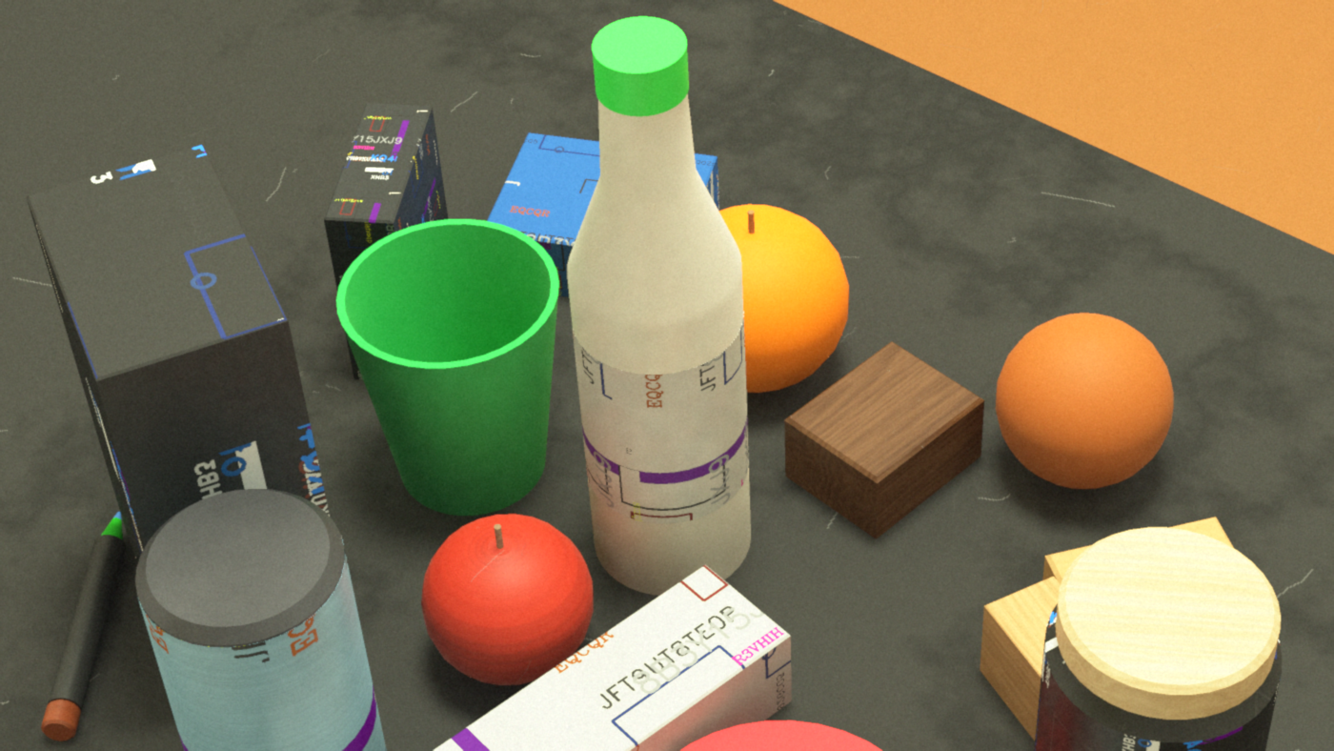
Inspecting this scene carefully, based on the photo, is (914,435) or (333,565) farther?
(914,435)

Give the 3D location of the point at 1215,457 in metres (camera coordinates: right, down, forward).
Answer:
(0.213, 0.032, 0.942)

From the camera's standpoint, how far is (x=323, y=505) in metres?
0.830

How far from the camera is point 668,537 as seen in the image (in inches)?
34.70

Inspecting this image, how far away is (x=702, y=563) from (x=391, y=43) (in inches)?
15.04

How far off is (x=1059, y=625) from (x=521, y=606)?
218mm

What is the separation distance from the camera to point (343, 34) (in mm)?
1171

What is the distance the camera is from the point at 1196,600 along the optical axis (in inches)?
27.21

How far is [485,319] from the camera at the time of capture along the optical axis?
948 millimetres

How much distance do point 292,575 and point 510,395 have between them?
156mm

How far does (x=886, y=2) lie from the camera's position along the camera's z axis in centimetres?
237.4

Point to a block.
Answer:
[883, 438]

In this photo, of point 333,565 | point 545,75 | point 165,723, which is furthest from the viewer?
point 545,75

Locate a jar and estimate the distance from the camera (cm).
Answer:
(1160, 648), 67.9 cm

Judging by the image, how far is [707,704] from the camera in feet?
2.711

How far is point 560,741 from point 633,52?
9.08 inches

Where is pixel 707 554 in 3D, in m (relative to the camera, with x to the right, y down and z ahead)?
(0.015, 0.066, 0.893)

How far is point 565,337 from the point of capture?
1009 millimetres
